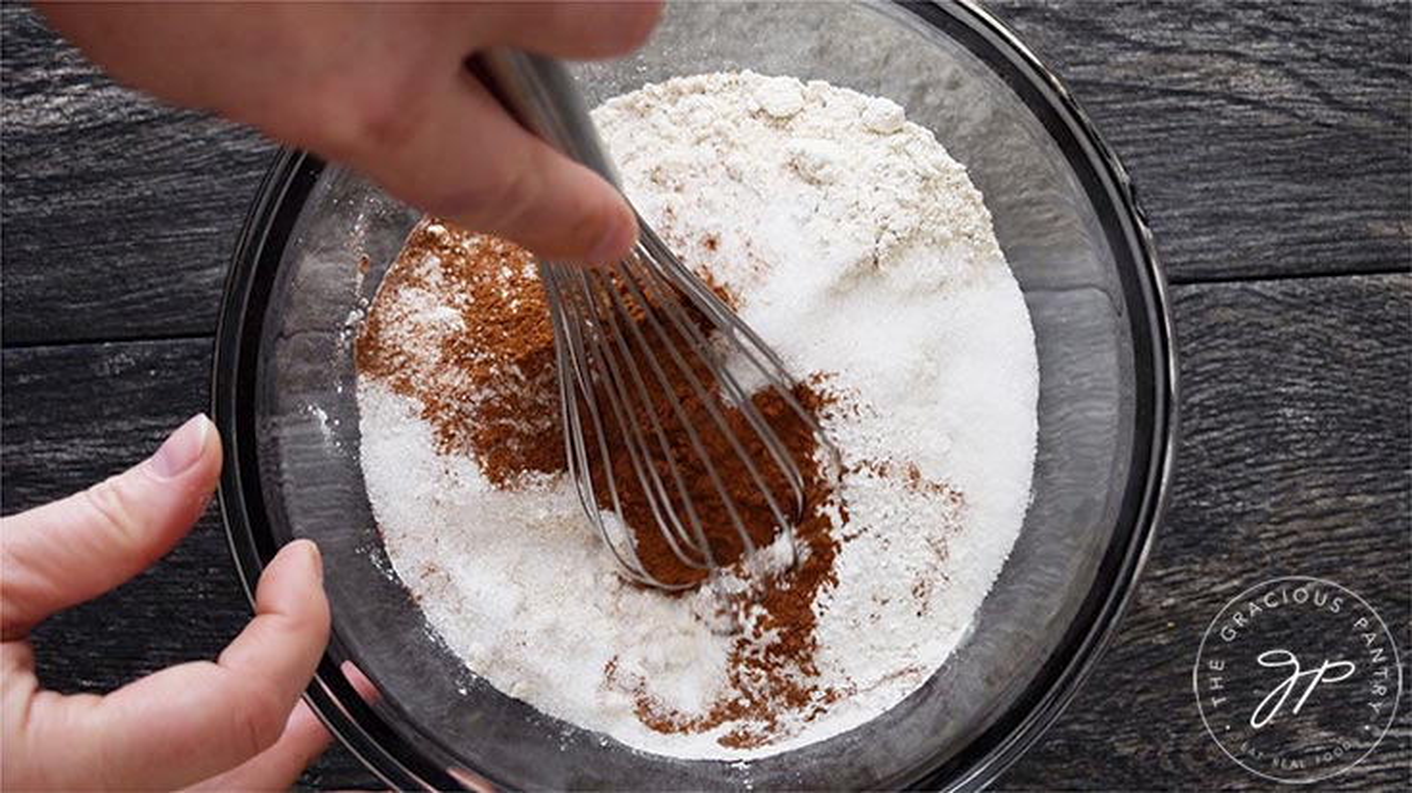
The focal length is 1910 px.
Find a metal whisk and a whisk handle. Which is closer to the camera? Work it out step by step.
Metal whisk: at (657, 377), depth ~ 51.1 cm
Whisk handle: at (544, 104), depth ~ 39.0 cm
Depths: 39.0 < 51.1
Closer: whisk handle
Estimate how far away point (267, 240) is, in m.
0.54
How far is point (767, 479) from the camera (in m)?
0.53
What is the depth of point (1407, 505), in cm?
58.7
